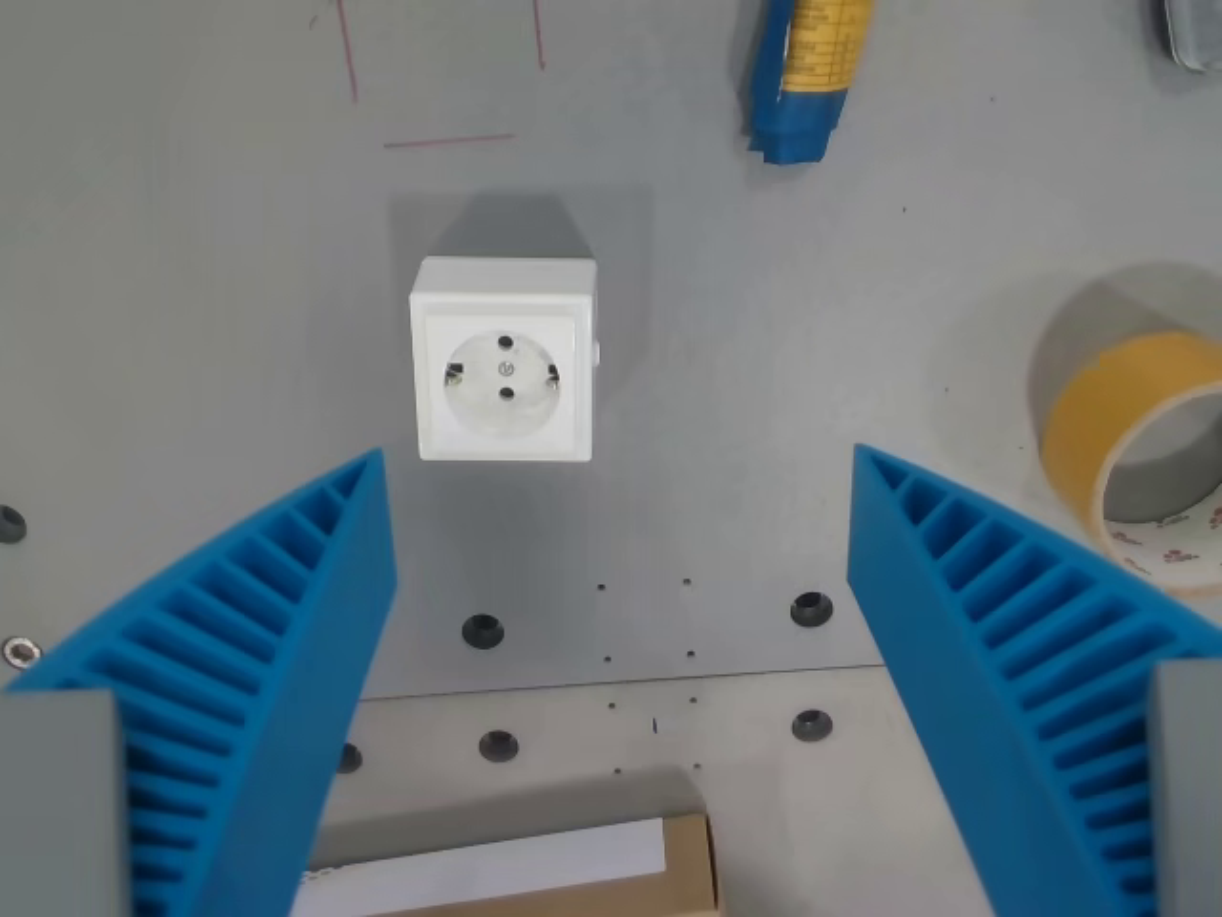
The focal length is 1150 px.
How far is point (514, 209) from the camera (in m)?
0.420
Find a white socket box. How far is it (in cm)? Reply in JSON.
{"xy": [505, 360], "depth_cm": 40.6}
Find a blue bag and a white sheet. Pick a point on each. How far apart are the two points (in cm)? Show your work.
Blue bag: at (802, 73), depth ≈ 36.7 cm
White sheet: at (516, 870), depth ≈ 52.6 cm
Difference in the image plane ≈ 32.4 cm
Depth difference = 52.6 − 36.7 = 15.9 cm
Distance = √(difference in the image plane² + depth difference²) = √(32.4² + 15.9²) = 36.1 cm
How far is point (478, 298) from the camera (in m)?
0.385
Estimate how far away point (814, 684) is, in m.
0.509
